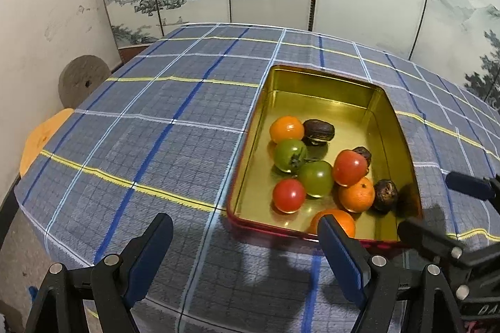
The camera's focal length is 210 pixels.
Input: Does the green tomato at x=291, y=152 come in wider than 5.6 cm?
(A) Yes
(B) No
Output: (B) No
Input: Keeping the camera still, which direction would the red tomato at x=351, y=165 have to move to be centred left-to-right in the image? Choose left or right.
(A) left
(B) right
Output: (A) left
